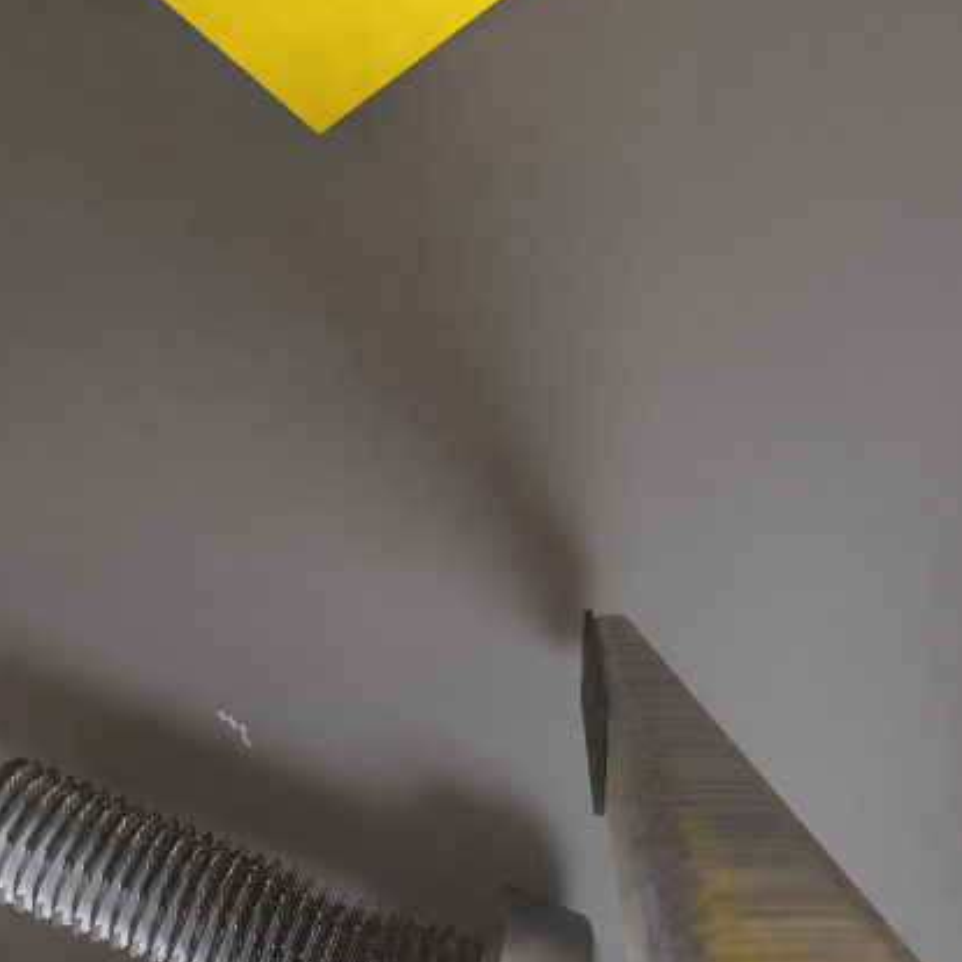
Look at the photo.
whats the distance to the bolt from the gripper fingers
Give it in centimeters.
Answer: Roughly 3.4 cm.
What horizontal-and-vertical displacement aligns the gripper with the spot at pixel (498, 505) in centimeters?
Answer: Shift it 3.9 cm right and 1.7 cm up.
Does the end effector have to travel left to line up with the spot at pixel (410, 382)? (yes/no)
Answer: No
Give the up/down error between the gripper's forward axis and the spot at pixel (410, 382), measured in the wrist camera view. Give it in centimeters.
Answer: 3.4 cm up in the tool frame.
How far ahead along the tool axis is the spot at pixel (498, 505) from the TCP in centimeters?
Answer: 1.1 cm more.
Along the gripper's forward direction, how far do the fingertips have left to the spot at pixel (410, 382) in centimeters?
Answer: Looks like 1.5 cm.
